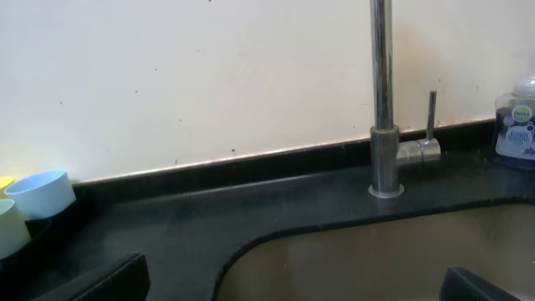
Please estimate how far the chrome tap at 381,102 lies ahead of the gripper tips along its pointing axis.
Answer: 30.0 cm.
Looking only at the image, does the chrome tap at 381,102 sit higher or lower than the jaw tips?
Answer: Higher.
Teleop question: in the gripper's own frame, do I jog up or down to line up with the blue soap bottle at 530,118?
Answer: Down.
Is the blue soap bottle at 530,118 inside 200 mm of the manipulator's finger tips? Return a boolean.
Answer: False
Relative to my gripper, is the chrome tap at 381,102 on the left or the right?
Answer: Right.
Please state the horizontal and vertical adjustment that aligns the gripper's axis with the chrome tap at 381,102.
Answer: Right 10.1 cm; down 2.7 cm.
